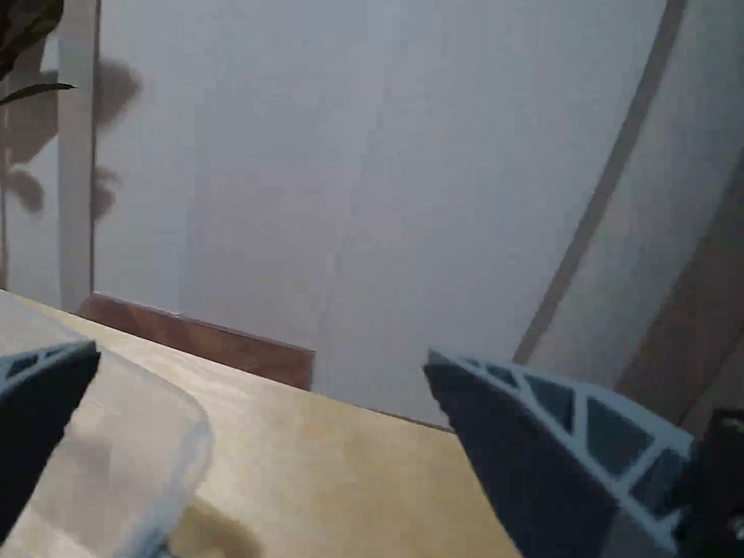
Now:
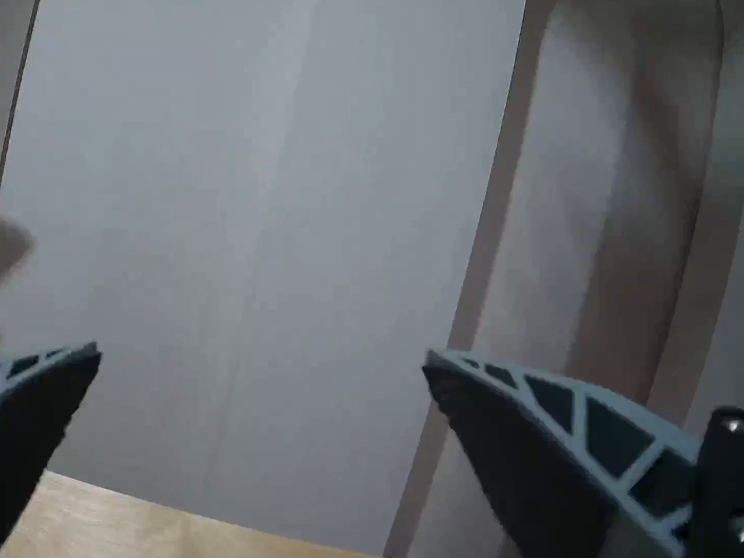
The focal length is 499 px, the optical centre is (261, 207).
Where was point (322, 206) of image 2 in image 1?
[465, 36]
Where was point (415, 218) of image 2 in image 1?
[574, 52]
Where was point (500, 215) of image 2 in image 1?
[664, 51]
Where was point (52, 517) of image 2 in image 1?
[214, 415]
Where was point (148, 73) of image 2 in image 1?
out of view
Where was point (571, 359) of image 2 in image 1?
[714, 217]
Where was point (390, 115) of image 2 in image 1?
out of view
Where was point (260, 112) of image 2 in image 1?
out of view
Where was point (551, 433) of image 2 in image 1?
on the gripper
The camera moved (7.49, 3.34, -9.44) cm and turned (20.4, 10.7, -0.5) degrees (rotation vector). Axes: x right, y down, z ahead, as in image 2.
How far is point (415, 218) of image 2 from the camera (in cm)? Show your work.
Same point in image 1: (574, 52)
Lens distortion: too large to triangulate
Depth ≈ 120.8 cm
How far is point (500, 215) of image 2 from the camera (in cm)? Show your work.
Same point in image 1: (664, 51)
Lens distortion: too large to triangulate
Depth ≈ 139.6 cm
